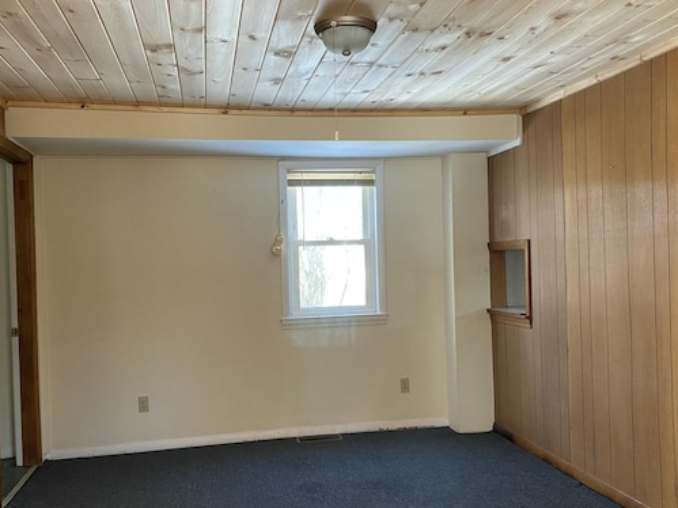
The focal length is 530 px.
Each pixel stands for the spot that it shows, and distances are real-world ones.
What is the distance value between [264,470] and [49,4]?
2.77m

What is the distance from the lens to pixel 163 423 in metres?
3.78

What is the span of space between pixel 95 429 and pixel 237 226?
1776 millimetres

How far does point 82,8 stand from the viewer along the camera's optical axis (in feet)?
6.47

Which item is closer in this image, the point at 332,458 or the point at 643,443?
the point at 643,443

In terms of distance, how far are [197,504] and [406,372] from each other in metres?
1.91

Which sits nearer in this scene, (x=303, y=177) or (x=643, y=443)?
(x=643, y=443)

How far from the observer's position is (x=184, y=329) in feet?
12.6

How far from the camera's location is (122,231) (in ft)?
12.3

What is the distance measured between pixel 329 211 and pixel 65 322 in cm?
209

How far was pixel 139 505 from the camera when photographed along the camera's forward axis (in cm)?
288

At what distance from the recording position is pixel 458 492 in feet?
9.84

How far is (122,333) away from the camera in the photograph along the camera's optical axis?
3747 millimetres

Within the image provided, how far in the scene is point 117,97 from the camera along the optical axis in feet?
10.00

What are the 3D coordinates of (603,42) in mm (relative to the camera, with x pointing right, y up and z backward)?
(1224, 976, -2506)

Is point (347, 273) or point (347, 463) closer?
point (347, 463)

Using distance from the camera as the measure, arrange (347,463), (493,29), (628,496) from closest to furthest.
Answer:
(493,29)
(628,496)
(347,463)

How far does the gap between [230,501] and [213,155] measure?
2298mm

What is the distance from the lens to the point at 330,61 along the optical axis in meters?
2.61

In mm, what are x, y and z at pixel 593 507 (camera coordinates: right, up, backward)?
(1350, -1349, -2800)

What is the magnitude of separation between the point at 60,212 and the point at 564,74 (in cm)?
335

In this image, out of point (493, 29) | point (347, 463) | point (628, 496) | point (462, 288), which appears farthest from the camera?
point (462, 288)

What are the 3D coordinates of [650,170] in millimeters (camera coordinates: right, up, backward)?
(1521, 407, -2637)
